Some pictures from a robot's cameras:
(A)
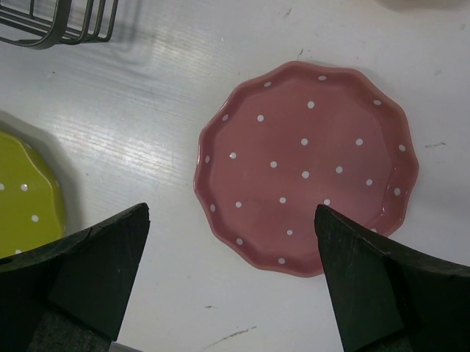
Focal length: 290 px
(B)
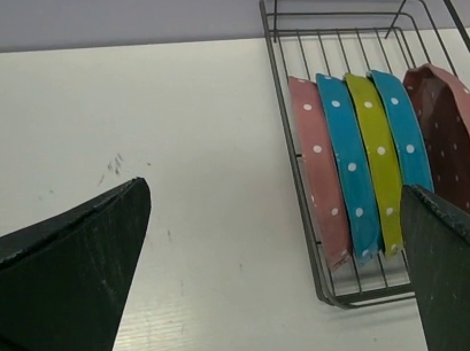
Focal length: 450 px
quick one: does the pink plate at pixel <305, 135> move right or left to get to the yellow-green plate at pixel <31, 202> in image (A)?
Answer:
Left.
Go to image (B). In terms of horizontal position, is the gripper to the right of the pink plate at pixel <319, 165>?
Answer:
No.
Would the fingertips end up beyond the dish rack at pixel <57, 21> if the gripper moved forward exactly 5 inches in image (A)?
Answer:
Yes.
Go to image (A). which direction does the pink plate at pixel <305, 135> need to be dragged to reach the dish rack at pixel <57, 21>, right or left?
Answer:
Left.
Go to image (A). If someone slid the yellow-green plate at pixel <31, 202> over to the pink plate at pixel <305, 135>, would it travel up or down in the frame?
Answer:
Up.
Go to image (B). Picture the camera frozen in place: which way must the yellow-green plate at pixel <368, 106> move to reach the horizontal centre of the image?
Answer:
Left.
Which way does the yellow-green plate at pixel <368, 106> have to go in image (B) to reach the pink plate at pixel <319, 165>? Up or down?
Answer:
Down.
